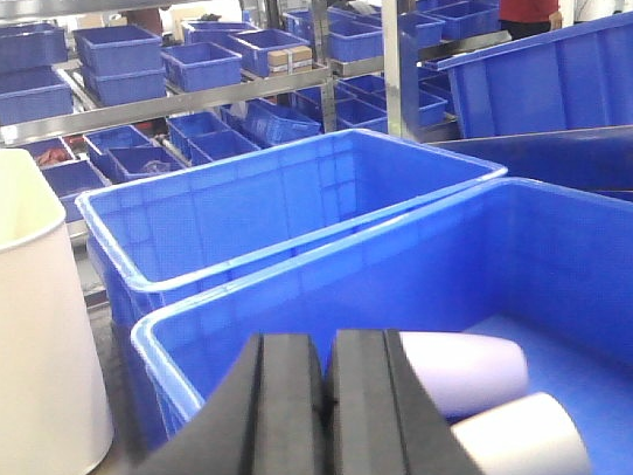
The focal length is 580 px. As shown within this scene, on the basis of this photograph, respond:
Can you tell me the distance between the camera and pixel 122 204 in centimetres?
72.5

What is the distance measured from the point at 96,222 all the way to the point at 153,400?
19.5cm

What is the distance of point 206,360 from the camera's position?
0.444 m

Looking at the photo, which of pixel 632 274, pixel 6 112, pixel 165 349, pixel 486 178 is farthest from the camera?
pixel 6 112

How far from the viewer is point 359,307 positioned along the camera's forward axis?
0.528 metres

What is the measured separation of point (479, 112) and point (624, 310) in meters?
0.450

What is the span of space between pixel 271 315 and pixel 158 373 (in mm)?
128

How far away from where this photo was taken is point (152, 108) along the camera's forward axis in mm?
2461

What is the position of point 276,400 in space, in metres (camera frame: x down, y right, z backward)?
(0.027, -0.007, -0.098)

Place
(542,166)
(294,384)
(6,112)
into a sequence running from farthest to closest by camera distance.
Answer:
1. (6,112)
2. (542,166)
3. (294,384)

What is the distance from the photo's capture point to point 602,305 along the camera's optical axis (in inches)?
21.90

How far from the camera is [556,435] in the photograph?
0.400 meters

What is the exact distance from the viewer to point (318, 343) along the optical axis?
0.508m

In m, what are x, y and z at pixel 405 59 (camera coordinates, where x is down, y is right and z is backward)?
(-0.271, 0.136, -0.872)

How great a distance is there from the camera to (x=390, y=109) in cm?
94.5

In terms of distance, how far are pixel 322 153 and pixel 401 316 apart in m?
0.372

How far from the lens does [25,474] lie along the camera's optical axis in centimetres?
47.4

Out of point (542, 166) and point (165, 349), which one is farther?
point (542, 166)

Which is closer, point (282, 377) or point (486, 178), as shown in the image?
point (282, 377)

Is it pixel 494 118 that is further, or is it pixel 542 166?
pixel 494 118

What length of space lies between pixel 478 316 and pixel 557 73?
36.3 centimetres

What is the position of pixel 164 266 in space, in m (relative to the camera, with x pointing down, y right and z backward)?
(0.038, -0.204, -0.777)

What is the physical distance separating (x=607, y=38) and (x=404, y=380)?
0.746 m
